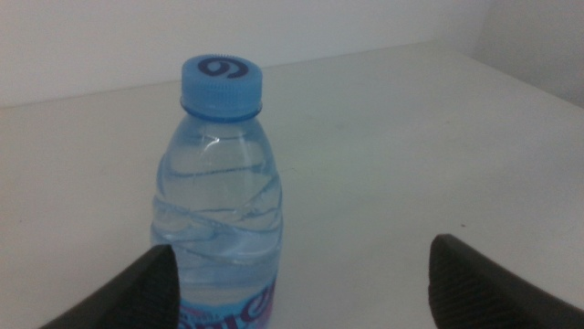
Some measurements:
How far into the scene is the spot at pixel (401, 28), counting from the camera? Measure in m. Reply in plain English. From where the picture was taken, the spot at pixel (401, 28) is about 0.688 metres away.
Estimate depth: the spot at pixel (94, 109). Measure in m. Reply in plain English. The spot at pixel (94, 109) is at a depth of 0.419 metres.
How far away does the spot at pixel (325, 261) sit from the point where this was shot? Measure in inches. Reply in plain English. The camera is separated from the spot at pixel (325, 261) by 11.5 inches.
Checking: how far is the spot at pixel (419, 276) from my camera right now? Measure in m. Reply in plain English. From the lens, the spot at pixel (419, 276) is about 0.290 metres away.
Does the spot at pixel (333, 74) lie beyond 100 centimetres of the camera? nope
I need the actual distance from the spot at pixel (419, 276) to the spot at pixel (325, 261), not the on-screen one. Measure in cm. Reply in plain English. distance from the spot at pixel (419, 276) to the spot at pixel (325, 261) is roughly 6.6 centimetres
